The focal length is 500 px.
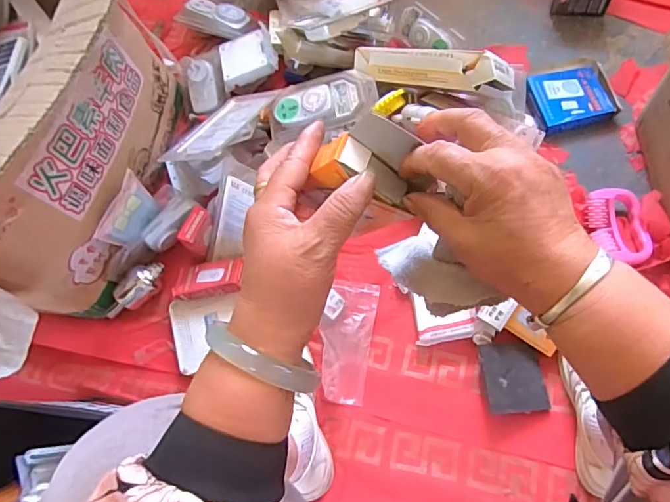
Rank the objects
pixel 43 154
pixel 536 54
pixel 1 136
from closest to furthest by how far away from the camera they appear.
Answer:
pixel 1 136, pixel 43 154, pixel 536 54

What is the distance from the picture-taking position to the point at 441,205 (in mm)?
292

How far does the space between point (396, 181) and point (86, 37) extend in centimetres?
42.8

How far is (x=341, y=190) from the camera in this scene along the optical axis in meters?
0.293

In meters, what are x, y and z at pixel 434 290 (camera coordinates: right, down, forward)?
(0.070, 0.026, 0.334)

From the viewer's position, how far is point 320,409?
798 millimetres

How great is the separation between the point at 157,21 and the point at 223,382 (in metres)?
1.057

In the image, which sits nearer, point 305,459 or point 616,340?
point 616,340

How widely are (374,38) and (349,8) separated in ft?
0.329

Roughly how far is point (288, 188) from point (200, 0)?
0.893 meters

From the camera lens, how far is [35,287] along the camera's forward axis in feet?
2.473

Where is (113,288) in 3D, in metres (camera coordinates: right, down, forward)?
(-0.353, 0.056, 0.872)

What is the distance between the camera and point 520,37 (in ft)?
3.174

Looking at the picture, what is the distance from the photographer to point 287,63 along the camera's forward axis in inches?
36.96

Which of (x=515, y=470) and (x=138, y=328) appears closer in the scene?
(x=515, y=470)

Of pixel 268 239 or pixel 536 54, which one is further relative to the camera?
pixel 536 54

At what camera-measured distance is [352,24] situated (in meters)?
0.875

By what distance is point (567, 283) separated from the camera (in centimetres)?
25.3

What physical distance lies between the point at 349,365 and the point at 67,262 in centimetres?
44.2

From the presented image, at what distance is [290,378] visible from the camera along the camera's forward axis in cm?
30.7

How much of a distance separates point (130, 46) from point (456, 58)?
20.56 inches

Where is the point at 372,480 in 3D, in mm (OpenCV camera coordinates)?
(62, 331, 747)

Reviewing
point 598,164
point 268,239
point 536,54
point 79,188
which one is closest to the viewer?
point 268,239
